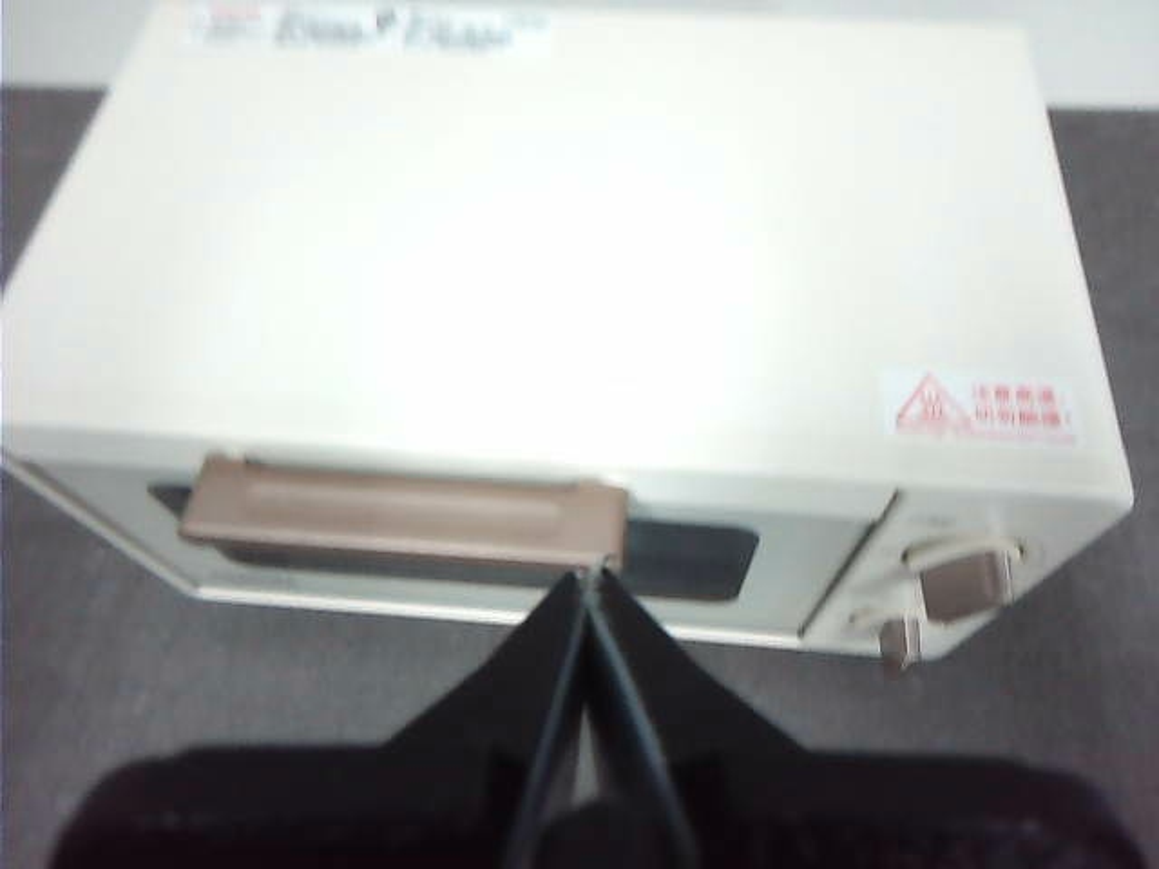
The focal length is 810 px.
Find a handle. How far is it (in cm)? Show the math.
Location: (247, 506)
Endpoints: (189, 499), (624, 531)
Apparent size = √((624 - 189)² + (531 - 499)²) = 436 px
Physical size ≈ 13.2 cm
Depth = focal length · physical size / apparent size = 810 · 13.2 / 436 = 24.5 cm
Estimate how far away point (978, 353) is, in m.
0.250
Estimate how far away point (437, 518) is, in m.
0.244
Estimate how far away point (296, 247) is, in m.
0.277
